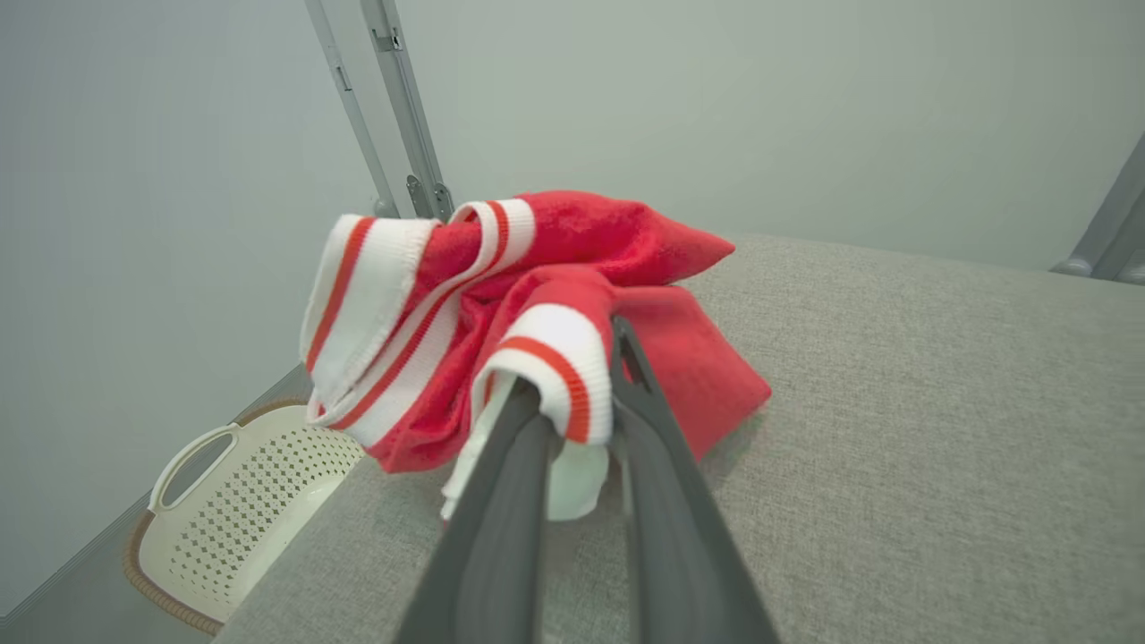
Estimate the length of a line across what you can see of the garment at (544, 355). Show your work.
True size ~ 14.0 cm
Opposite edges: (314, 383), (721, 335)
Size in pixels = sqrt((721 - 314)**2 + (383 - 335)**2) = 410 px
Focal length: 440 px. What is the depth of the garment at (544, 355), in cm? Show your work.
Depth = focal length * true size / size in pixels = 440 * 14.0 / 410 = 15.0 cm
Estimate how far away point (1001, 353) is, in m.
0.222
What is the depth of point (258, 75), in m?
0.569
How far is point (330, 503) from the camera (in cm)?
22.3
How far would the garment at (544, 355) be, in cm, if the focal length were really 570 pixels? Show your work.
Depth = focal length * true size / size in pixels = 570 * 14.0 / 410 = 19.5 cm
